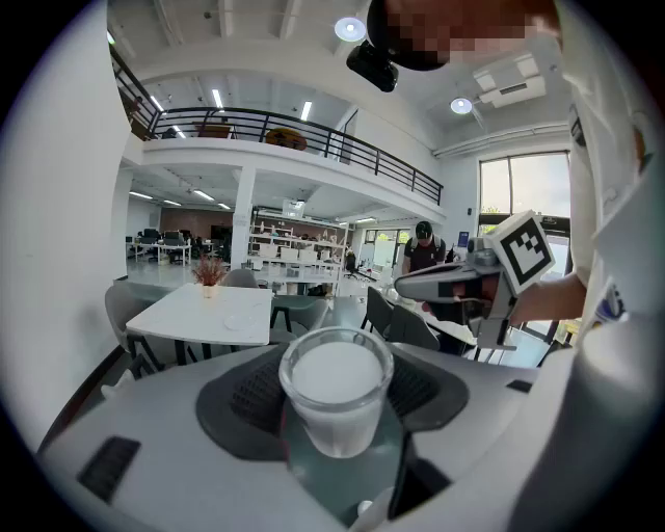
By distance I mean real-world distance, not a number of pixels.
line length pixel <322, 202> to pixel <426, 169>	3.40 m
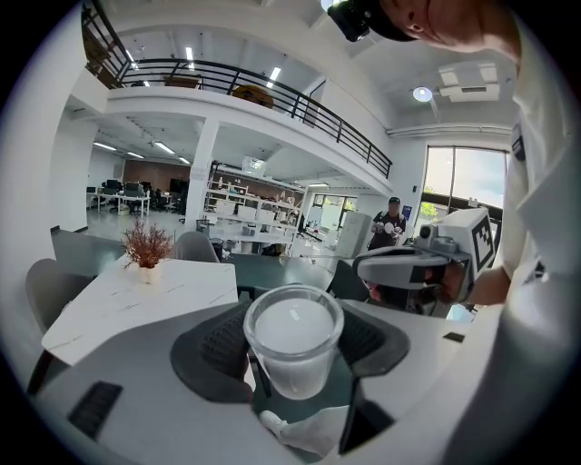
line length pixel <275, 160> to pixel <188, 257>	3.82 m
